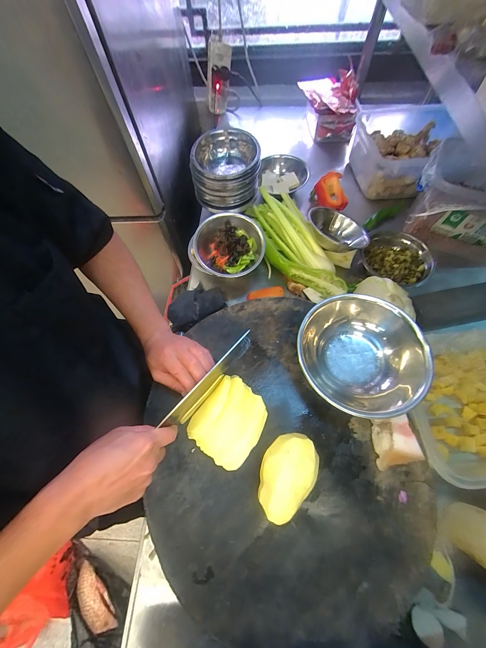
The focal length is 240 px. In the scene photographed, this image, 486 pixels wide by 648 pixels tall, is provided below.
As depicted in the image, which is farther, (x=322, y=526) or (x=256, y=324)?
(x=256, y=324)

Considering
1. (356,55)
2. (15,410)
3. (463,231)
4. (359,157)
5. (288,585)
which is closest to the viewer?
(15,410)

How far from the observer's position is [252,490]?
1.126ft

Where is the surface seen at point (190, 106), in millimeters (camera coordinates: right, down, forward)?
(-208, -858, 955)

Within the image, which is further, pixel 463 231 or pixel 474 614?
pixel 463 231

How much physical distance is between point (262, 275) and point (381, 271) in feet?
0.935

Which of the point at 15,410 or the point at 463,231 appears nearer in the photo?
the point at 15,410

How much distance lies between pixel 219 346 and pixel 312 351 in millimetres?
164

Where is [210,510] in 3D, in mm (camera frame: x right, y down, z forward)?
(-45, 258, 335)

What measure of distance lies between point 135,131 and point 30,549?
62.3 cm

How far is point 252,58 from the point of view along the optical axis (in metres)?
0.957

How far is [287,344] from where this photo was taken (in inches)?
17.30

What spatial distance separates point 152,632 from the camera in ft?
1.162

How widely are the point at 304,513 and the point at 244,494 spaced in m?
0.084

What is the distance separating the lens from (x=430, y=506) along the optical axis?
32.9 cm

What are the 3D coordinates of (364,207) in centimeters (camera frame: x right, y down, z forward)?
(39.6, -37.9, 78.4)

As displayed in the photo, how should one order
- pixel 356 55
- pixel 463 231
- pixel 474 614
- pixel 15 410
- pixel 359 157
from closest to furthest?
pixel 15 410
pixel 474 614
pixel 463 231
pixel 359 157
pixel 356 55

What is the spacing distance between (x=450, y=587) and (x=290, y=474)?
1.021ft

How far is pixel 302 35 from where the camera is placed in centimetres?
95.9

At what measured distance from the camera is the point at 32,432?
0.240 meters

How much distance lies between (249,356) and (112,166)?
47.3 centimetres

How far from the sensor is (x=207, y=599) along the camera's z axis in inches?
11.68

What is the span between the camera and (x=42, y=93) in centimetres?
37.8
